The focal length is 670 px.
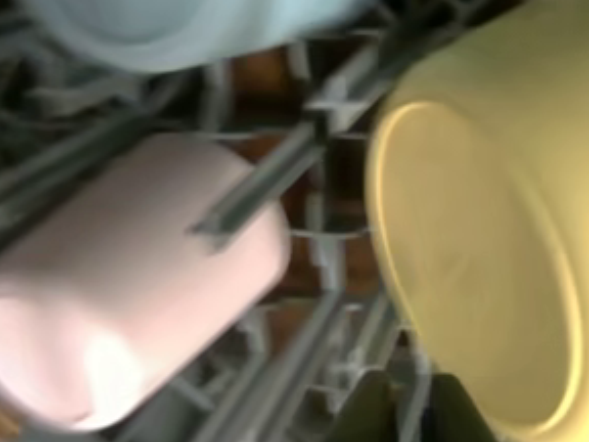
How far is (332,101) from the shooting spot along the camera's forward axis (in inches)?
6.04

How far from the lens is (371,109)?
0.223 meters

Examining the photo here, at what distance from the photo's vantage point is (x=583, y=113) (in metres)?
0.126

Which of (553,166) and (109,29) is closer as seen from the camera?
(553,166)

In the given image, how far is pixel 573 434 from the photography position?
0.143 metres

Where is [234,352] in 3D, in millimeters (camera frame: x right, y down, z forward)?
(-26, 61, 324)

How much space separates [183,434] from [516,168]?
25.3cm

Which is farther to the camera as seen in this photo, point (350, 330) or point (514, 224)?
point (350, 330)

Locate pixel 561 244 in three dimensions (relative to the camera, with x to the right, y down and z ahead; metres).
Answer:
(0.053, 0.005, 0.126)

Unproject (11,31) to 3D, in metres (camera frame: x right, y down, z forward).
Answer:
(-0.103, -0.070, 0.258)

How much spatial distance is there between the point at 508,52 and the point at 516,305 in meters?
0.057

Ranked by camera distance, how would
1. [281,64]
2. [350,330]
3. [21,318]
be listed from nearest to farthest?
[21,318] → [281,64] → [350,330]

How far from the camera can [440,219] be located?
6.31 inches

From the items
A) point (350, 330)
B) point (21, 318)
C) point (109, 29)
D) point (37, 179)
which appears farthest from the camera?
point (350, 330)

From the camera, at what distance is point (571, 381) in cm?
13.4

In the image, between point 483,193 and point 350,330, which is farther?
point 350,330

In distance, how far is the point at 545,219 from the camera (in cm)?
12.7

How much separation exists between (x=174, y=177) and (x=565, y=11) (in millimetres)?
137

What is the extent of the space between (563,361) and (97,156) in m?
0.175

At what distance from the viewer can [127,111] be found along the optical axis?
27.2cm

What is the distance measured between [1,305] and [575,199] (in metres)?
0.158

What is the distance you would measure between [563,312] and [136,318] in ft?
0.400

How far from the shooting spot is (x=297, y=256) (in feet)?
0.938
